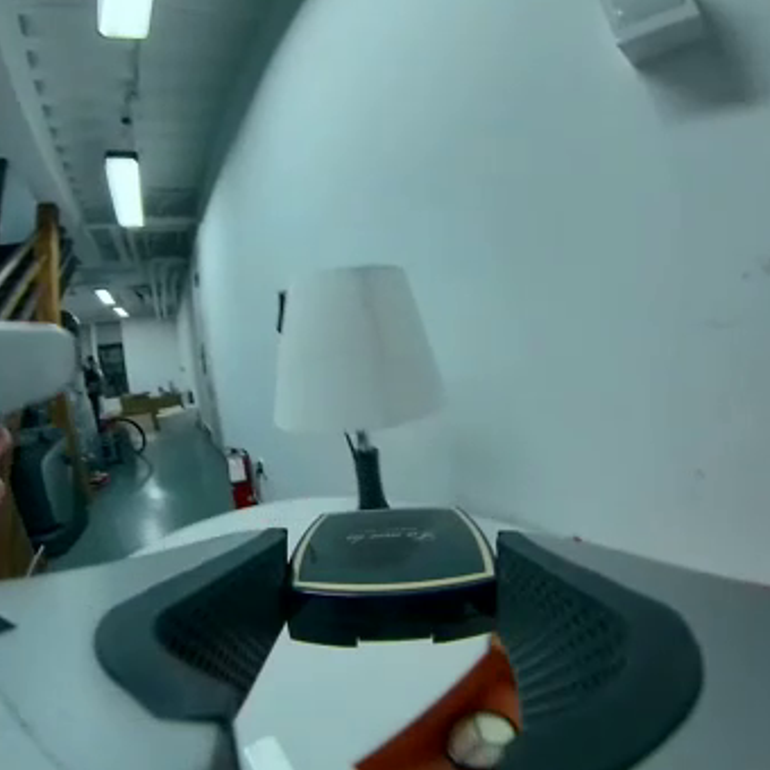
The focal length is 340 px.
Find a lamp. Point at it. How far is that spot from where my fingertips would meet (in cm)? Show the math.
Where the fingertips would meet: at (368, 521), depth ≈ 10.7 cm
Lamp: at (354, 356), depth ≈ 32.8 cm
Ahead = object depth - fingertip depth = 32.8 - 10.7 = 22.1 cm
Right of the fingertips ≈ -2.7 cm
Down from the fingertips ≈ -5.7 cm
Distance = √(ahead² + right² + down²) = √(22.1² + (-2.7)² + (-5.7)²) = 23.0 cm
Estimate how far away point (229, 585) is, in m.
0.06
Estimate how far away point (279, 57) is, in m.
0.96
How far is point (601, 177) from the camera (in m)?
0.29
